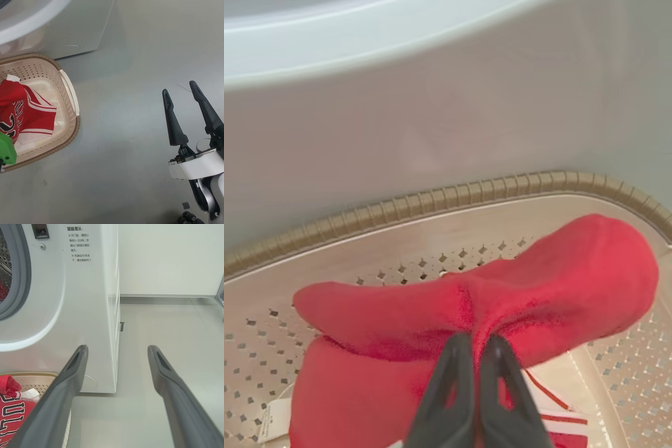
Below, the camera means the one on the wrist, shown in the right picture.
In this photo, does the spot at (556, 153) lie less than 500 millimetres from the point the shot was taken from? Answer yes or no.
yes
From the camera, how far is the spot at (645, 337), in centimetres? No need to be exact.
It's roughly 22 centimetres from the lens.
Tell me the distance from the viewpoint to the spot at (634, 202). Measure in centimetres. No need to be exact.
Roughly 21 centimetres.
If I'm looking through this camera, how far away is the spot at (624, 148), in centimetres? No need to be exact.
24 centimetres, roughly.
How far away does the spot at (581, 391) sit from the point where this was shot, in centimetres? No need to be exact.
About 27 centimetres from the camera.
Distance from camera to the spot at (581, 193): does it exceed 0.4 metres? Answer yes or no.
no
